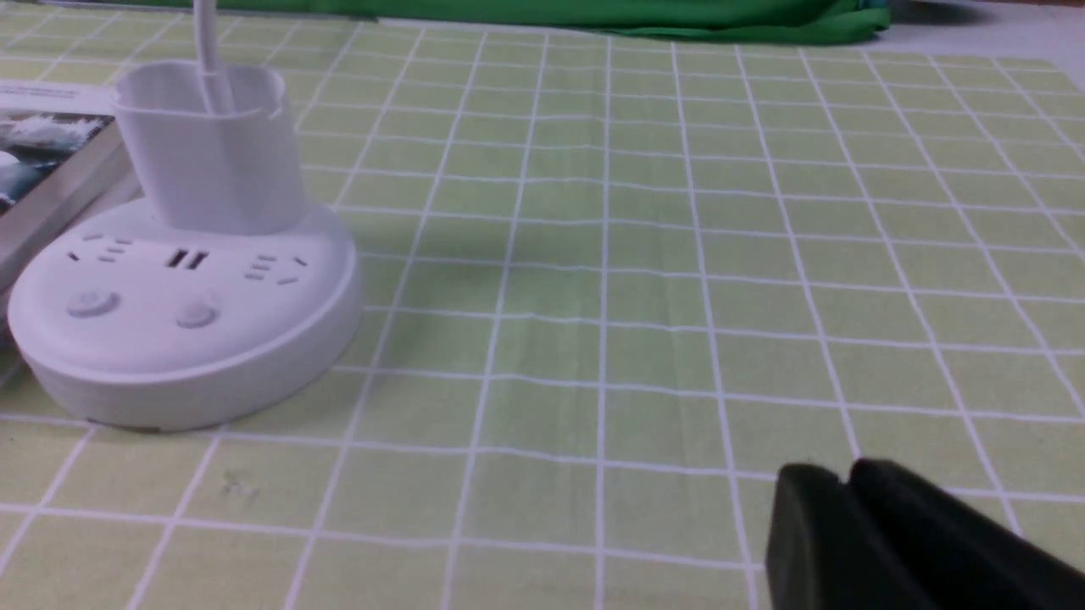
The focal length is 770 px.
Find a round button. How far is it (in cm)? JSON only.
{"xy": [91, 303], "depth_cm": 29.3}
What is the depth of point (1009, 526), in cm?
27.4
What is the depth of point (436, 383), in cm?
31.6
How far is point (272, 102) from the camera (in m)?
0.317
